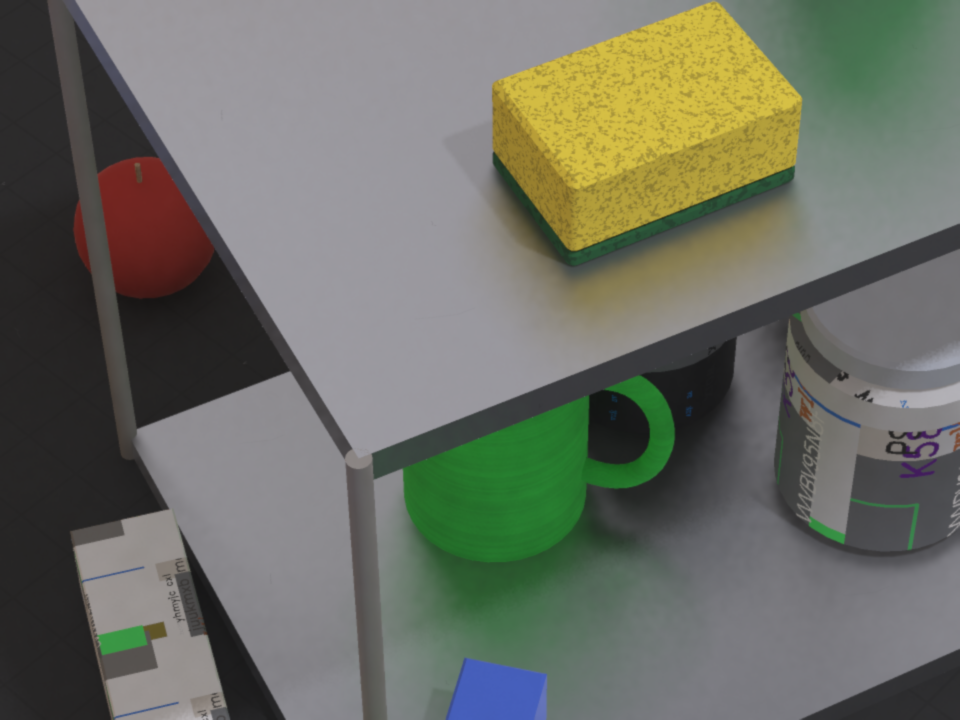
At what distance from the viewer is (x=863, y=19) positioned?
1.017 meters

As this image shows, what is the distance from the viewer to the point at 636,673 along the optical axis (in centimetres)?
115.4

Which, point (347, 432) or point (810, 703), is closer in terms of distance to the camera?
point (347, 432)

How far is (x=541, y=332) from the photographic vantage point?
3.016ft

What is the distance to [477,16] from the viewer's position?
1.019 m

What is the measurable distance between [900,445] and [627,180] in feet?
0.860

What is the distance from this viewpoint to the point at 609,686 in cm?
114.9

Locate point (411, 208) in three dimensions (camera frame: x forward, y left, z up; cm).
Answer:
(95.7, 2.3, 5.1)

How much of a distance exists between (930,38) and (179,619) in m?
0.376

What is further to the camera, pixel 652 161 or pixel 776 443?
pixel 776 443

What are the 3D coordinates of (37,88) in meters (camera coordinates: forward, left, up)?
(1.403, 0.217, 0.133)

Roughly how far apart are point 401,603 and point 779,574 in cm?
15.7

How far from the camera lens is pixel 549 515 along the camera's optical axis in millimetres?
1179

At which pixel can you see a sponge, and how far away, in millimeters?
(644, 131), 925 millimeters

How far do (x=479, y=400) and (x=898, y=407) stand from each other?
0.272 metres

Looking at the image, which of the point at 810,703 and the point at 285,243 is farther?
the point at 810,703

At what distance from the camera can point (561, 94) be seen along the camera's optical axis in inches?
36.87

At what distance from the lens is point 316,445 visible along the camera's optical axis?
4.048ft
